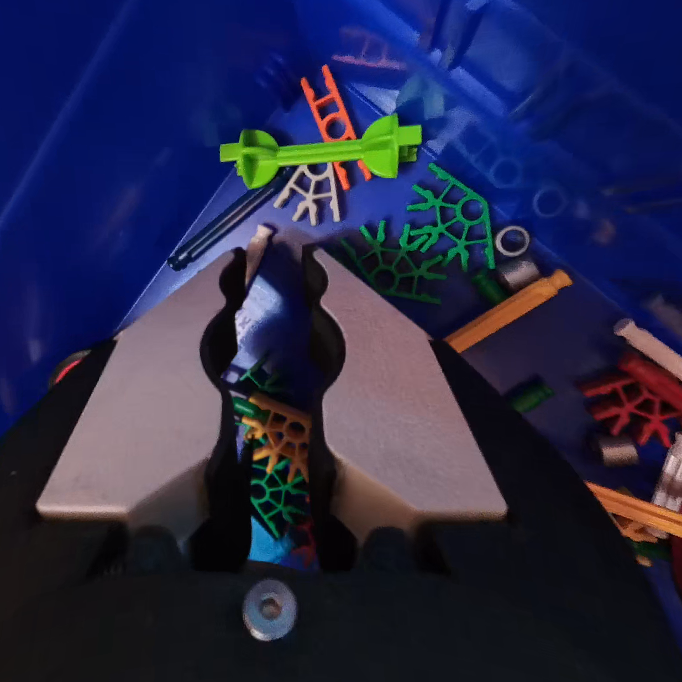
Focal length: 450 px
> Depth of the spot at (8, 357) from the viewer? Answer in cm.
Close to 11.7 centimeters.
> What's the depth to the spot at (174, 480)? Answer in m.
Roughly 0.065 meters from the viewpoint.
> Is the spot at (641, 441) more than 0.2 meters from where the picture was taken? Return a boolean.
False
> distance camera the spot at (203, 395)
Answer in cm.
7.9 centimeters.
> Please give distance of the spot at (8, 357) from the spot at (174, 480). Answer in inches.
Around 3.5 inches, point to point.
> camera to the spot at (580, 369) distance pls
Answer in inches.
The spot at (580, 369) sits about 6.1 inches away.
